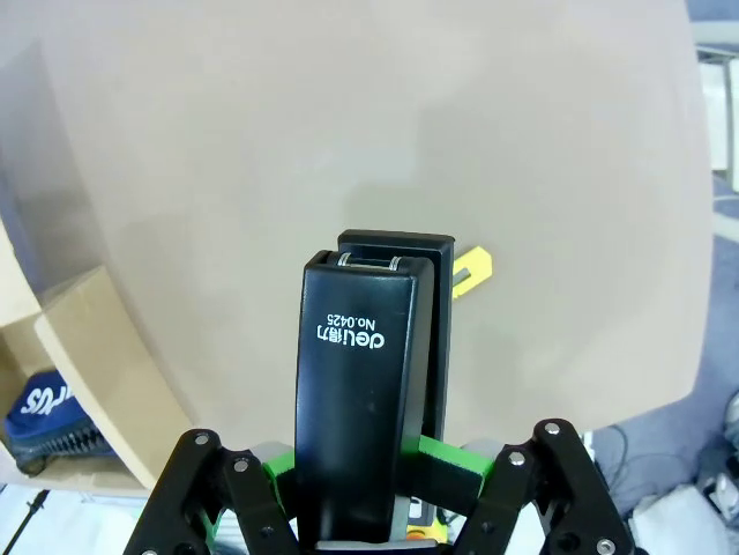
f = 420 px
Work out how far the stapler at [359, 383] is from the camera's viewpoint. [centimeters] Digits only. 9
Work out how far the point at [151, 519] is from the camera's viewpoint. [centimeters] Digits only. 8
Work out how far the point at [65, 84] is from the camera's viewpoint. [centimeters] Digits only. 24
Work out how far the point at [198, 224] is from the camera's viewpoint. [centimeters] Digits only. 29
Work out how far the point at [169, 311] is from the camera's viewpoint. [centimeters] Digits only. 32
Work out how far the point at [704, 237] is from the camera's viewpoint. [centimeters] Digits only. 26
